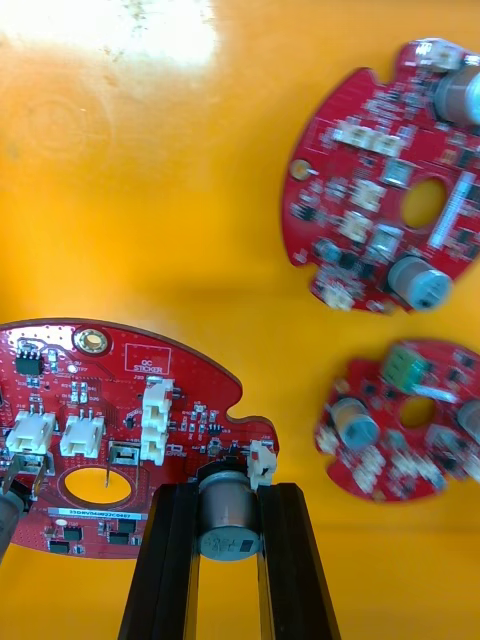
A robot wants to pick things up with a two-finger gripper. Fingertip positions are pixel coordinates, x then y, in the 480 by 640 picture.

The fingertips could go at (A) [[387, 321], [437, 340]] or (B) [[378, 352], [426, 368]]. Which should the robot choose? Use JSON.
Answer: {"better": "B", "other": "slips"}

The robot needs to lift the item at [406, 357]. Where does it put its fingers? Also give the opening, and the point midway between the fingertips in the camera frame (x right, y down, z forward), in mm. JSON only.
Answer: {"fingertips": [[346, 358], [443, 376]], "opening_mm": 53, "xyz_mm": [74, 26, 173]}

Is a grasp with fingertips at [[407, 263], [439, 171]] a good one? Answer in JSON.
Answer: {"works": false, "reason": "finger_hits_object"}

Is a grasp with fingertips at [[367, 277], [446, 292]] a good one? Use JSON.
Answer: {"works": true}

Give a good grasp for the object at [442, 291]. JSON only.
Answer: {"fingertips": [[381, 329], [435, 220]]}

